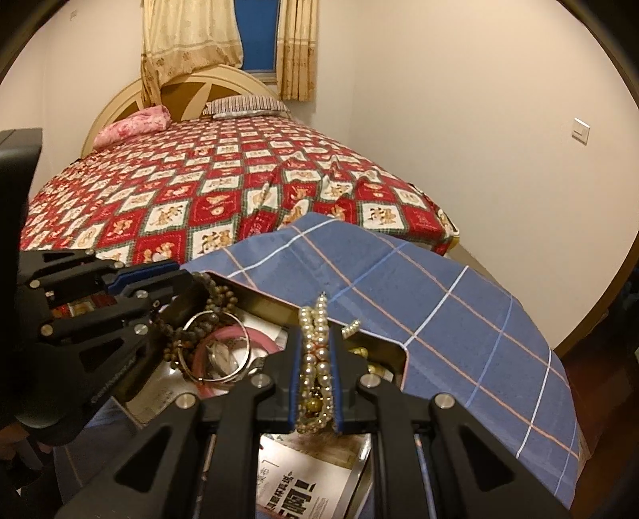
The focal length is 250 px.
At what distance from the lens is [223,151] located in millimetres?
715

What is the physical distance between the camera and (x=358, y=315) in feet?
0.829

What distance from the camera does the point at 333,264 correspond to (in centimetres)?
29.2

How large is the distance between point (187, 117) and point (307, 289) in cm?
209.4

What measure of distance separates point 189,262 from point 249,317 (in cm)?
12.2

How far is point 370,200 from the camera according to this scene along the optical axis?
448 mm

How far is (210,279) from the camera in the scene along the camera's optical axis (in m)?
0.214

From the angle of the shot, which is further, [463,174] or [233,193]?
[463,174]

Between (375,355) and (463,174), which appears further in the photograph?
(463,174)

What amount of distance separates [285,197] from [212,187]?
6.28 inches

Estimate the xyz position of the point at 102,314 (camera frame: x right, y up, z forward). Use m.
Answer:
(-0.101, -0.020, 0.085)

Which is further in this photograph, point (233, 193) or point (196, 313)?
point (233, 193)

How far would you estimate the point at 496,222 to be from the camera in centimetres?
98.7

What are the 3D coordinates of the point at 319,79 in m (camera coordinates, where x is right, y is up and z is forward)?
(0.072, 1.748, 1.703)

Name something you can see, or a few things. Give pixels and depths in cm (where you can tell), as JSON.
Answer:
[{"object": "blue checked cloth", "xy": [459, 319], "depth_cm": 24.8}, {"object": "red patterned quilt", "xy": [224, 188], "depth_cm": 43.2}, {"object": "shallow metal tin", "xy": [270, 301], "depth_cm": 20.6}, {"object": "pearl necklace", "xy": [316, 351]}, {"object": "pink bangle", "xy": [260, 337]}, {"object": "silver bangle", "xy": [218, 347]}]

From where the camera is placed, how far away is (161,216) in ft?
1.187

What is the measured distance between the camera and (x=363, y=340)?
18.9cm

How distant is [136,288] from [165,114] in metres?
2.023
